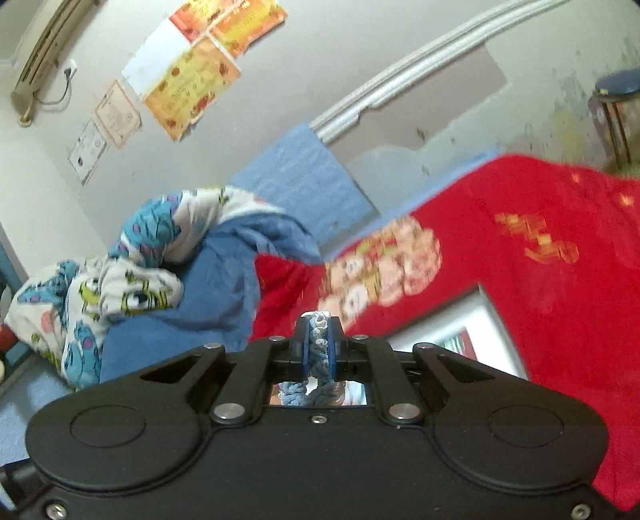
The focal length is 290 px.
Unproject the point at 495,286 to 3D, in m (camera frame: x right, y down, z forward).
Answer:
(0.235, 0.046, 0.346)

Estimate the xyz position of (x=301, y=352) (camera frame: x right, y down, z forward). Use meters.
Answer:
(-0.006, 0.033, 0.095)

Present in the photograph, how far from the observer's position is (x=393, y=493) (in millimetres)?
34

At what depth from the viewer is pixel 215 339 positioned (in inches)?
26.37

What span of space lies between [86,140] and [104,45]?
1.541 ft

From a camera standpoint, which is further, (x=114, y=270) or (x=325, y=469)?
(x=114, y=270)

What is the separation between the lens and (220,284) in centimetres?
77.7

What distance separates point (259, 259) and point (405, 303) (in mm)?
440

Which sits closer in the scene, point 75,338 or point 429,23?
point 75,338

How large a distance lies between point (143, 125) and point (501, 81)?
139.5 cm

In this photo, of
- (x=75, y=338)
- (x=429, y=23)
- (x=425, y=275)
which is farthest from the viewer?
(x=429, y=23)

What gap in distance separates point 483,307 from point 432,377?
0.318m

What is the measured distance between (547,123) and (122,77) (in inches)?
68.98

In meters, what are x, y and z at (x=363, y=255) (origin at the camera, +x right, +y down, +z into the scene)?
(0.106, 0.010, 0.701)

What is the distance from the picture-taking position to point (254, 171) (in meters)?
1.032

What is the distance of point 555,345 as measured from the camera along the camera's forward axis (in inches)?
8.50

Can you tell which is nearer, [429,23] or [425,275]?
[425,275]

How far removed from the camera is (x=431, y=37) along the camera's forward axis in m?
0.784

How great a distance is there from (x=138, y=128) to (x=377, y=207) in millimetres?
1019

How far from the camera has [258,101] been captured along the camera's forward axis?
93.9 cm

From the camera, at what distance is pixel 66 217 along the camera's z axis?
106.7 centimetres

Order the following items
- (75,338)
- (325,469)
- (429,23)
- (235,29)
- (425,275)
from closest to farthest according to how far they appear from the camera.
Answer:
1. (325,469)
2. (425,275)
3. (75,338)
4. (429,23)
5. (235,29)

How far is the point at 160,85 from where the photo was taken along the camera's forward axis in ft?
3.038
